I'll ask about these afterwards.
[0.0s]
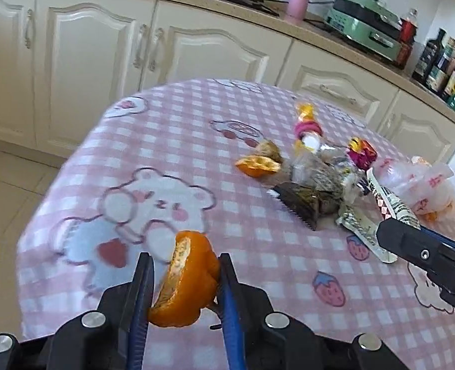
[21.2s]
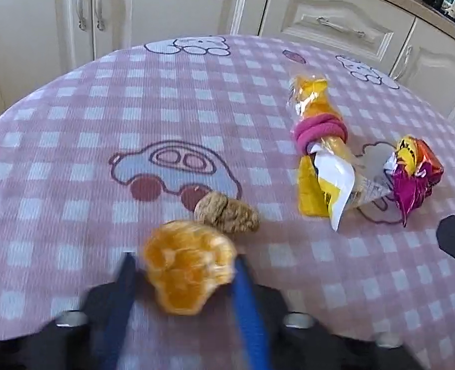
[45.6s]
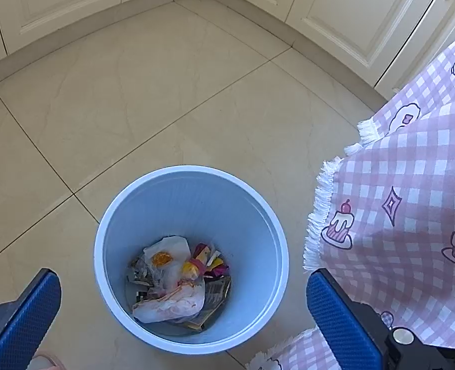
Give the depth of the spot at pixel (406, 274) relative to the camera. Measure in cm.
25.9
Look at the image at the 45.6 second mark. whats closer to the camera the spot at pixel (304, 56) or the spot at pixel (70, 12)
spot at pixel (70, 12)
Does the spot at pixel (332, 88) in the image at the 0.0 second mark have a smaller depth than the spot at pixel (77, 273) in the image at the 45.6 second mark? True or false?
False
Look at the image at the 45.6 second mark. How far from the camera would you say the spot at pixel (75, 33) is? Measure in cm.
81.1
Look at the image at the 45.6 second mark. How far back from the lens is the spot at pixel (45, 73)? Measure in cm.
74.5
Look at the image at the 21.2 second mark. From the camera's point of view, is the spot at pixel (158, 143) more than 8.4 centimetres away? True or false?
True
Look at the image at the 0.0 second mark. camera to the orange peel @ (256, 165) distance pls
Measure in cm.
28.2
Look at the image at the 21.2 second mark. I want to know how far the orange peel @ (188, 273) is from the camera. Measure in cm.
11.9
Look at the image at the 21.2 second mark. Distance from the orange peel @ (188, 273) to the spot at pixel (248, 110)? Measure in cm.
12.9
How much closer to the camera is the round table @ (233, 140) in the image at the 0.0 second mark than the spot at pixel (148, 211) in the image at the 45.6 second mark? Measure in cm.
13.2
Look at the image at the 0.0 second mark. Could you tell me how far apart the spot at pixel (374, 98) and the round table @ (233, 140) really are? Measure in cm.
79.0
